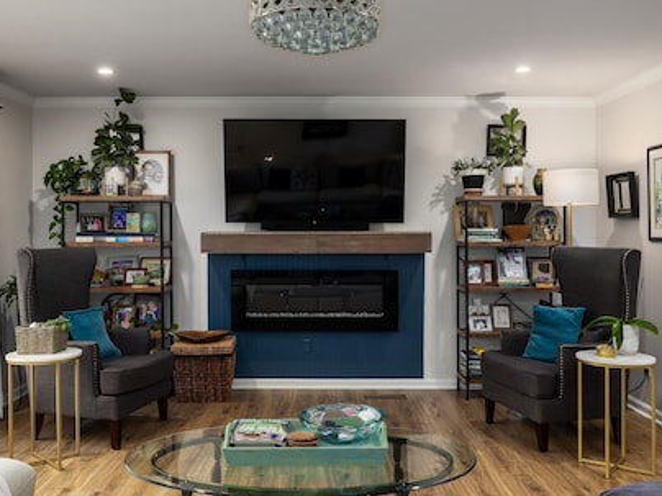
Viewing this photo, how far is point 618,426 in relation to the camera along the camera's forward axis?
431 centimetres

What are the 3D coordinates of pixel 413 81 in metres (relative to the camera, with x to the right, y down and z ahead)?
(0.62, -1.26, 5.03)

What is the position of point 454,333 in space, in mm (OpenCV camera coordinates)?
(1039, 715, 5700)

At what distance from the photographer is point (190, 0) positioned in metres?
3.30

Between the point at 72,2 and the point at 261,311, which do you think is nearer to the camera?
the point at 72,2

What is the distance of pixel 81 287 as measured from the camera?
15.2 feet

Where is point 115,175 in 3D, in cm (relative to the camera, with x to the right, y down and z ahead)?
(-170, -57, 526)

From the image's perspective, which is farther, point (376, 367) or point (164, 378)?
point (376, 367)

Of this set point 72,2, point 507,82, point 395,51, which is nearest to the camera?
point 72,2

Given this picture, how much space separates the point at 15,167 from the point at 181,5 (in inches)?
105

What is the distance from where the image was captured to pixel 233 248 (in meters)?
5.44

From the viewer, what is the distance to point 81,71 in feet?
15.2

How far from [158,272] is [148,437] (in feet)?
5.23

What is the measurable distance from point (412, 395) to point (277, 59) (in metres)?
2.86

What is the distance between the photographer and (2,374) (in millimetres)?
4855

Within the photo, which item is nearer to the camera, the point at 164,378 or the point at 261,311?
the point at 164,378

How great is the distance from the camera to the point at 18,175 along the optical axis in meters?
5.35

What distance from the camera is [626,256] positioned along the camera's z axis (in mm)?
4228

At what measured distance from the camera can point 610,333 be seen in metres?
4.28

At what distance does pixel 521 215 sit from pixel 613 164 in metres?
0.80

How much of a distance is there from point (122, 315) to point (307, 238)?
1.61m

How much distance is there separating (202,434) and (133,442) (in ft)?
4.80

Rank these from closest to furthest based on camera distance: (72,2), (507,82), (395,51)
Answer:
(72,2), (395,51), (507,82)
